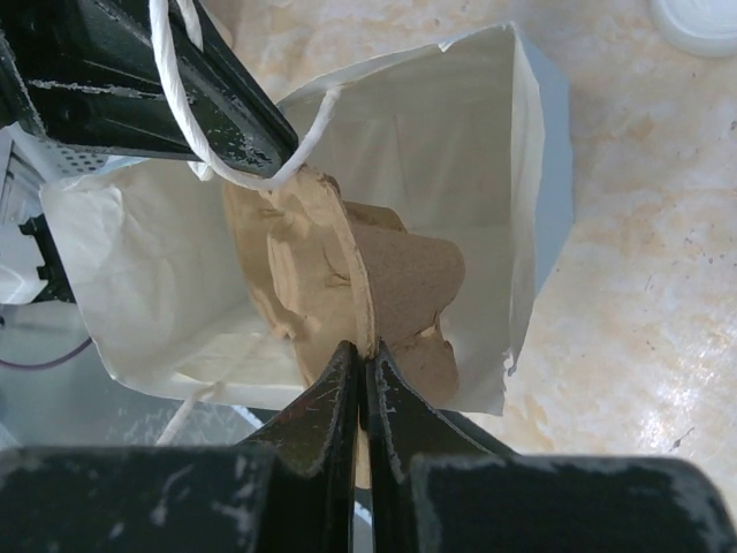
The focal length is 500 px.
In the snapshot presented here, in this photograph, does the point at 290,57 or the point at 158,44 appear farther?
the point at 290,57

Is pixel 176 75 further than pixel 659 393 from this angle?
No

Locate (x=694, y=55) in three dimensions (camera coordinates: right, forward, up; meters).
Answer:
(0.230, 0.343, 0.155)

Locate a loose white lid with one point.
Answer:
[723, 17]

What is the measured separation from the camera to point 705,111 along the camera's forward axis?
1.128 ft

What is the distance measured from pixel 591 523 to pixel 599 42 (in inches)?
16.61

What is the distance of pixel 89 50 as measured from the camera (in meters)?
0.154

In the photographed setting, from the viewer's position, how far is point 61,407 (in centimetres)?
74.6

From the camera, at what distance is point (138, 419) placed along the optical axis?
2.176ft

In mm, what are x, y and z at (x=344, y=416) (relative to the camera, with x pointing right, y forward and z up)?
(-4, 89, -25)

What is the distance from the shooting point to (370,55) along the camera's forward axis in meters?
0.458

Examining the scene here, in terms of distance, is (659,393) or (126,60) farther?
(659,393)

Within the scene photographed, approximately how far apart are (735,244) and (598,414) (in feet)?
0.533

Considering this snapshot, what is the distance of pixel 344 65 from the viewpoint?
1.546 ft

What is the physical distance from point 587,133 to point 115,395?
0.656 meters

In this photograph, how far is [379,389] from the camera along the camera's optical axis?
102 mm

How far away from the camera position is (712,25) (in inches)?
12.06

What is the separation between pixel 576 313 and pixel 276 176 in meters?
0.314
